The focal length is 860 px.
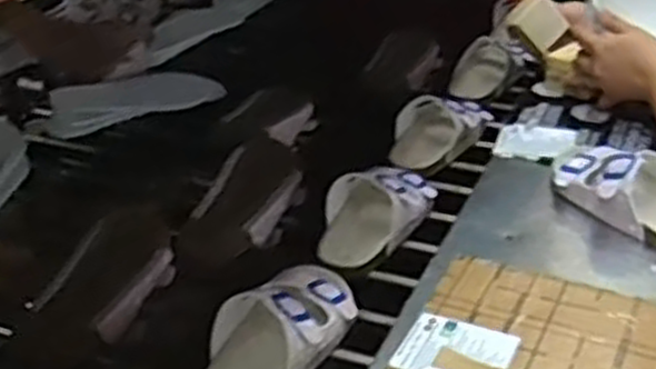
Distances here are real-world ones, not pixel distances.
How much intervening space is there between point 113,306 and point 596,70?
621 mm

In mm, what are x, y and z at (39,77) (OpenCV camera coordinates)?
(-402, -149, 1231)

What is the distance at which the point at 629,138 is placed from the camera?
1.016 m

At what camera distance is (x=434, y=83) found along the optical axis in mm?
1312

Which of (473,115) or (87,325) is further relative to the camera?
(473,115)

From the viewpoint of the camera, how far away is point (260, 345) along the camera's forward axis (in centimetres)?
72.2

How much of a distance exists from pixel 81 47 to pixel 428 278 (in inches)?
27.81

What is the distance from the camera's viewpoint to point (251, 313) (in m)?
0.728

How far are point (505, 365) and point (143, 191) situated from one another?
0.551 meters

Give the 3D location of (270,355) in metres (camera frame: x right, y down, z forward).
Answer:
(-0.048, 0.143, 0.720)

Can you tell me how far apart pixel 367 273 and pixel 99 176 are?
41.3 cm

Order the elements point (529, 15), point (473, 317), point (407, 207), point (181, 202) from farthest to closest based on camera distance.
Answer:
1. point (529, 15)
2. point (181, 202)
3. point (407, 207)
4. point (473, 317)

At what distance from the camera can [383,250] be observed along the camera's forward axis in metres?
0.869

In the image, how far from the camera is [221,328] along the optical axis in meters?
0.718

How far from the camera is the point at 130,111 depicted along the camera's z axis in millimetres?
1188

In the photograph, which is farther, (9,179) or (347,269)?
(9,179)

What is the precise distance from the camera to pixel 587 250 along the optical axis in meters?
0.833

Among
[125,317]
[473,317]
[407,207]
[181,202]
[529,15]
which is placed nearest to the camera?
[473,317]

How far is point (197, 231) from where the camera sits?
2.898ft

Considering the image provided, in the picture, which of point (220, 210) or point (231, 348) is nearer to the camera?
point (231, 348)

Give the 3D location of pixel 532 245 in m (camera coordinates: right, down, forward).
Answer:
(0.199, 0.059, 0.826)

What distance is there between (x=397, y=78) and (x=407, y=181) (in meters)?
0.385

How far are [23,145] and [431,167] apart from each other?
0.520 meters
